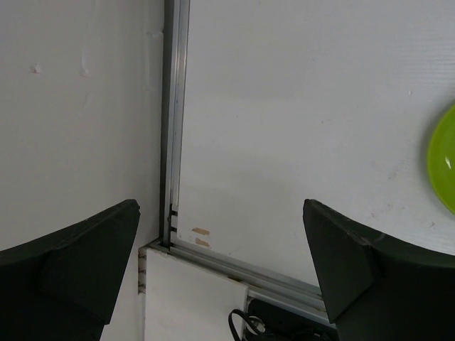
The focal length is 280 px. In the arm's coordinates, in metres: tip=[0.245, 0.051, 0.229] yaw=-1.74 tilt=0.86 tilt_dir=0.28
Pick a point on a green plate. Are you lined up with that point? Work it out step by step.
Green plate: pixel (441, 149)
Going straight down, the gripper lands at: (305, 166)
Error right in the image ≈ 0.134 m
Error up in the image ≈ 0.022 m
Image right, in the arm's axes = (cos(yaw), sin(yaw)) = (cos(-1.74), sin(-1.74)) = (-0.168, -0.986)
Image up, in the arm's axes = (-sin(yaw), cos(yaw)) = (0.986, -0.168)
Move = error right · image right + error up · image up = 0.134 · (-0.168, -0.986) + 0.022 · (0.986, -0.168) = (-0.001, -0.136) m
Goal = tip + move = (0.245, 0.051) + (-0.001, -0.136) = (0.244, -0.085) m
Distance to move = √((-0.001)² + (-0.136)²) = 0.136 m
Lined up (within 0.02 m)? 0.136 ≥ 0.02, so no
